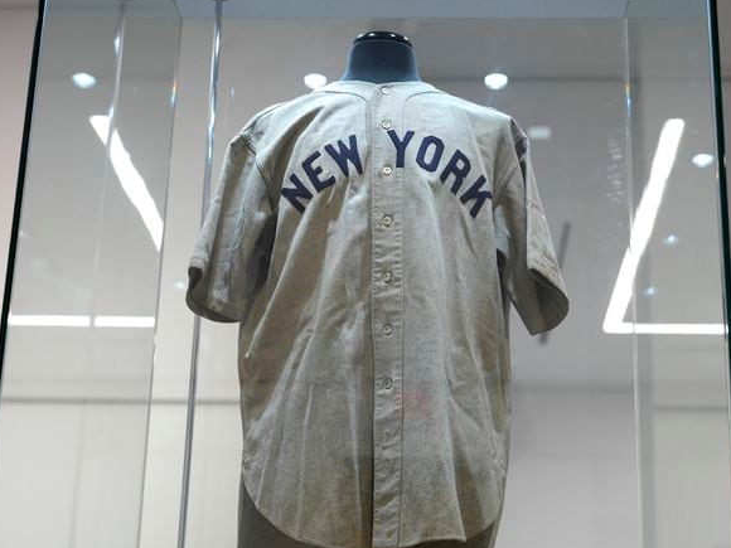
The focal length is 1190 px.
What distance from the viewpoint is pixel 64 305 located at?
2.26 metres

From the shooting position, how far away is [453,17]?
2571 mm

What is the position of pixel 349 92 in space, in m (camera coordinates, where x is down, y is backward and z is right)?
(-0.34, -2.23, -0.03)

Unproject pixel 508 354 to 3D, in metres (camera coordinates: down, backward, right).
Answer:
(0.15, -2.15, 0.26)

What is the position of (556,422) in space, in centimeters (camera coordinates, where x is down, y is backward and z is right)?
(30, -239, 39)

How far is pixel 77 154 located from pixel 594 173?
3.48 ft

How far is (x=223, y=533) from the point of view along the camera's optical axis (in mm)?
2317

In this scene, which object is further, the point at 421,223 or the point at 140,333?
the point at 140,333

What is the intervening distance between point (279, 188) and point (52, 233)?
0.43 meters

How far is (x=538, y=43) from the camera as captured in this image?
2576 mm

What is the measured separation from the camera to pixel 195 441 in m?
2.43

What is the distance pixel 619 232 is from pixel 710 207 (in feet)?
1.40

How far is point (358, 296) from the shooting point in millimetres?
2054

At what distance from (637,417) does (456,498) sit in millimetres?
597

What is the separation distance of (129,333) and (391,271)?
71 cm

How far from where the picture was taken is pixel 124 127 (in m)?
2.51

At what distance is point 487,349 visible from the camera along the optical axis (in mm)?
2101

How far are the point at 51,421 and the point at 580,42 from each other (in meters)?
1.35

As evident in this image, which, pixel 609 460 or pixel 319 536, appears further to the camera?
pixel 609 460

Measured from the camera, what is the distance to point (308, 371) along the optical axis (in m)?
2.02
